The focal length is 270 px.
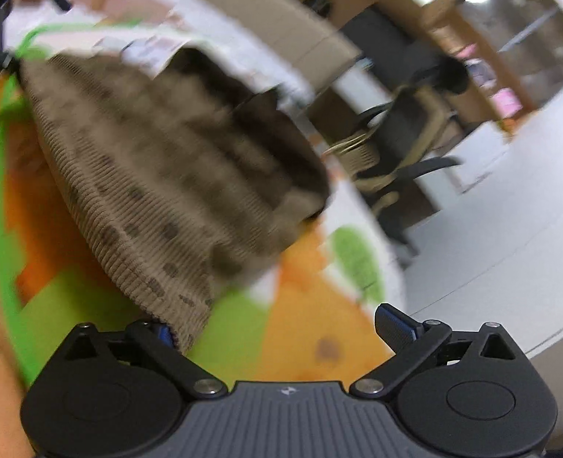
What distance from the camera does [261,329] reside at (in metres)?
0.189

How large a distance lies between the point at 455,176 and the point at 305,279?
1.433 m

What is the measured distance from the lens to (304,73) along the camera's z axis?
1265mm

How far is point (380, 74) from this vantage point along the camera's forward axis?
1.439m

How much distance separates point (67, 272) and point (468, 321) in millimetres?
780

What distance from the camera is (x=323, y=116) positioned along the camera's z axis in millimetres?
1616

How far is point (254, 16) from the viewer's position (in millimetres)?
1223

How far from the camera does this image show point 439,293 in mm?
771

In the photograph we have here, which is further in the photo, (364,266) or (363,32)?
(363,32)

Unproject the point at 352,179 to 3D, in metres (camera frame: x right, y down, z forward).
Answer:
(0.253, -0.178, 0.956)

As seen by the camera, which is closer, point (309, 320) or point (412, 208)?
point (309, 320)

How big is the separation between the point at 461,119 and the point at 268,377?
1993mm

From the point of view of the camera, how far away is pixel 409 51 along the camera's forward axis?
1345 millimetres

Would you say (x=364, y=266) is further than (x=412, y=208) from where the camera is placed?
No

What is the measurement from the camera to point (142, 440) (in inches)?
1.40

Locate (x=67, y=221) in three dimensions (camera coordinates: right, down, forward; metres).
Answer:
(-0.130, -0.006, 0.129)

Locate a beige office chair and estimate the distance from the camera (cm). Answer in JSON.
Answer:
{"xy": [391, 139], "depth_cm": 101.1}

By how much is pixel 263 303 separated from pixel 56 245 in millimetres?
154
